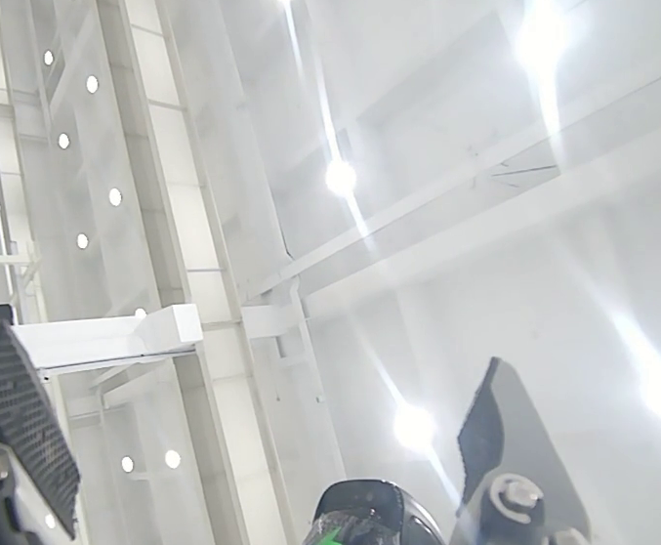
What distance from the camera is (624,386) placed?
3585 millimetres

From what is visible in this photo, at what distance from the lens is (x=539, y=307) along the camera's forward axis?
12.815ft

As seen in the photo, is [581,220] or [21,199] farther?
[21,199]

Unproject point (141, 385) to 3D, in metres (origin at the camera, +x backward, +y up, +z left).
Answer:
(-5.748, -1.463, 2.463)

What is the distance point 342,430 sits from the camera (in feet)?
16.09

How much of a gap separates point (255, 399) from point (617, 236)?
12.434 feet

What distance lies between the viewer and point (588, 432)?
3.71 meters

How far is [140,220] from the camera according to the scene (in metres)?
5.42

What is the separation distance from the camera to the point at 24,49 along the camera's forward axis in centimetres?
619.7

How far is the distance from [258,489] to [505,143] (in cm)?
418.4

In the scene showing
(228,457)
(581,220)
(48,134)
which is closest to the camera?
(581,220)

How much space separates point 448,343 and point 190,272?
2.89 metres

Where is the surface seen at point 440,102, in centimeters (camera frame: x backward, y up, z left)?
(-428.2, 140.6, -89.7)

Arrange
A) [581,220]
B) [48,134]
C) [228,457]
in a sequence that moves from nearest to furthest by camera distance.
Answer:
[581,220]
[228,457]
[48,134]

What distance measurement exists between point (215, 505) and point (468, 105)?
482.2cm

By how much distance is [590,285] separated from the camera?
3.71 m

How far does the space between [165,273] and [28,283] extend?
1995 millimetres

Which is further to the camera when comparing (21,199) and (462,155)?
(21,199)

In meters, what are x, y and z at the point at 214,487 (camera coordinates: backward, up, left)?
(-5.115, -2.532, 1.328)

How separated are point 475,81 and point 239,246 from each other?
9.467 ft

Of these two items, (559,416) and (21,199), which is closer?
(559,416)

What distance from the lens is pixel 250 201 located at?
540.6 centimetres

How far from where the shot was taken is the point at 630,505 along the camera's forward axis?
354.5 cm
